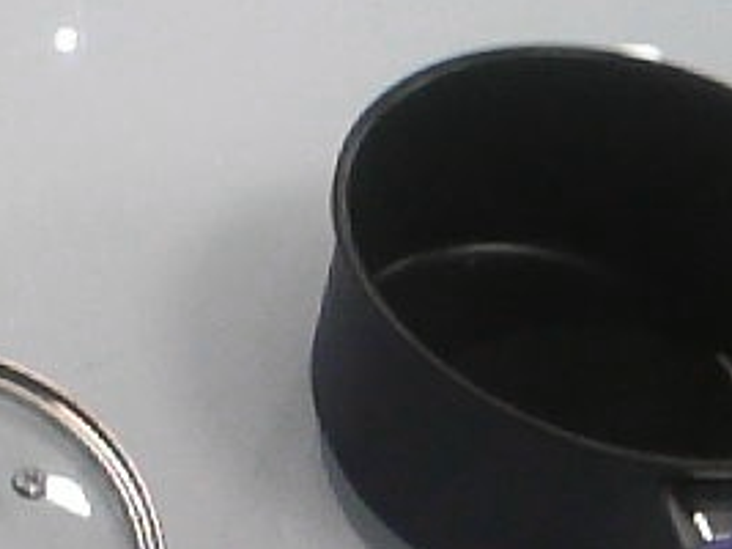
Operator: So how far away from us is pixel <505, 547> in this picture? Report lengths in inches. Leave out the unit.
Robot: 15.2
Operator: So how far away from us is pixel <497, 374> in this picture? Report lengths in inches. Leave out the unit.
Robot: 18.4
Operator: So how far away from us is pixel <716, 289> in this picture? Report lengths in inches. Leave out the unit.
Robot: 19.0
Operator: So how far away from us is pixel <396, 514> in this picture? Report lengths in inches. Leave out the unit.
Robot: 16.0
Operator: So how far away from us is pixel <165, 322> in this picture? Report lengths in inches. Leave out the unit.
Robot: 18.3
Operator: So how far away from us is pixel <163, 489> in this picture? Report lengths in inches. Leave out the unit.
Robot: 16.4
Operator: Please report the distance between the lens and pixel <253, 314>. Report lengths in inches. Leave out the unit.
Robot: 18.6
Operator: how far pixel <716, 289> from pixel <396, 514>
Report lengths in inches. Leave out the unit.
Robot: 5.9
